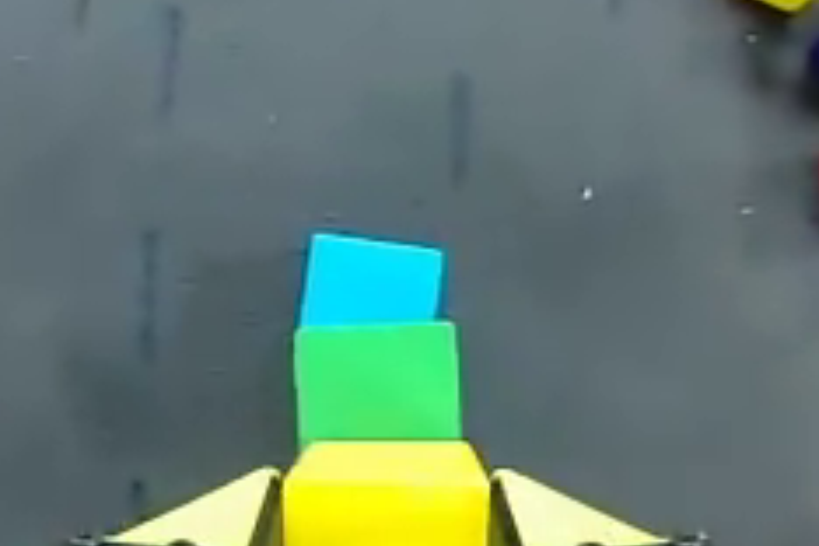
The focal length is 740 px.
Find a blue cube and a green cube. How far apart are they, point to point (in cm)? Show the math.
Blue cube: at (362, 281), depth ≈ 16.7 cm
Green cube: at (369, 379), depth ≈ 13.4 cm
Offset in the image plane ≈ 1.5 cm
Depth offset = 16.7 − 13.4 = 3.3 cm
Straight-line distance = √(offset in the image plane² + depth offset²) = √(1.5² + 3.3²) = 3.6 cm
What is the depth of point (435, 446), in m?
0.12
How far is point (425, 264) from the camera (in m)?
0.17
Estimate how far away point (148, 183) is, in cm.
20.0
